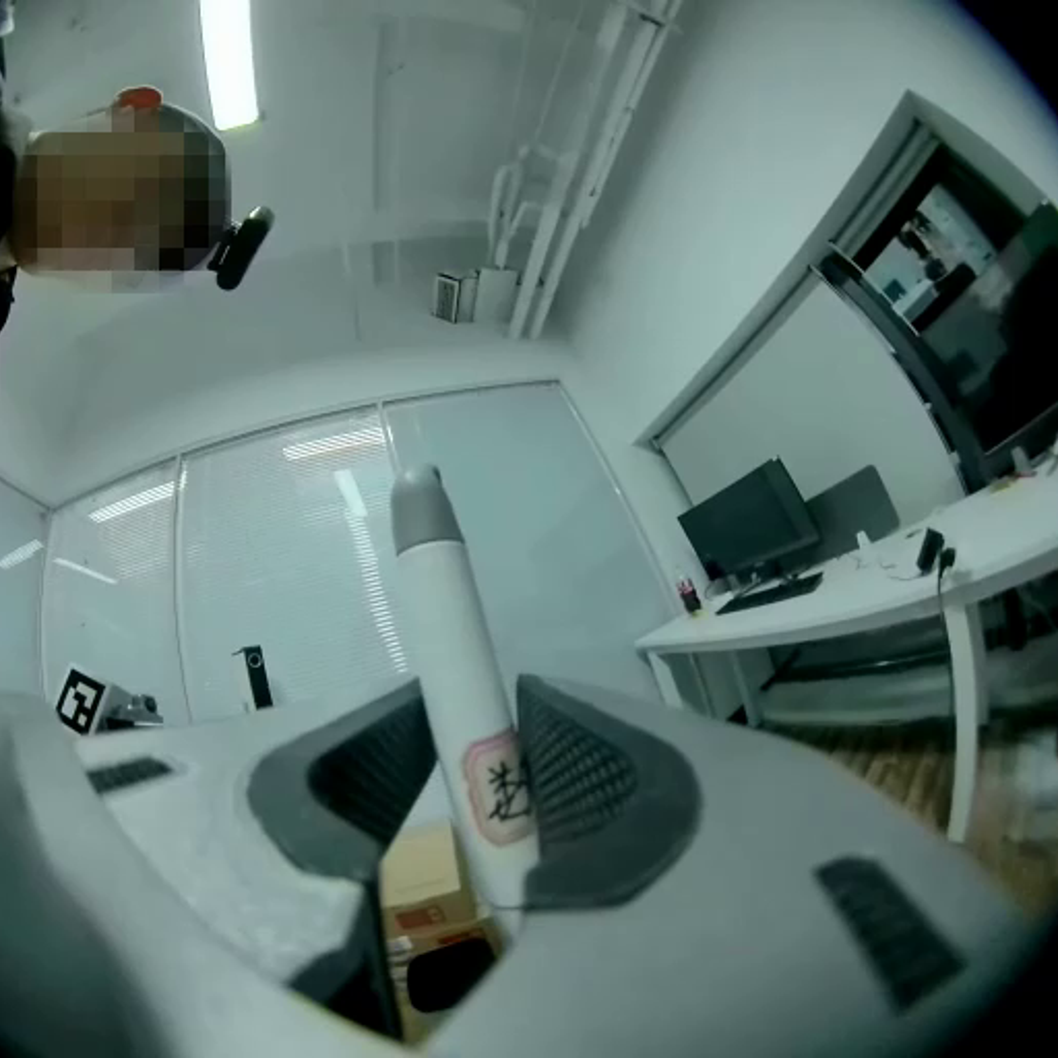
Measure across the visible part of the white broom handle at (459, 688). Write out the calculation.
True size: about 2.3 cm
Opposite edges: (424, 697), (501, 678)
Size in the image = sqrt((501 - 424)^2 + (697 - 678)^2) = 79 px
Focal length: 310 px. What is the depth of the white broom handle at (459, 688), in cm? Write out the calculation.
Depth = focal length * true size / size in the image = 310 * 2.3 / 79 = 9.0 cm
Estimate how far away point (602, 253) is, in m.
1.49
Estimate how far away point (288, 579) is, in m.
1.19
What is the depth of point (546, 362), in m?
1.95
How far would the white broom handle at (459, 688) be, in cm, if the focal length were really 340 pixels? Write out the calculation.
Depth = focal length * true size / size in the image = 340 * 2.3 / 79 = 9.9 cm
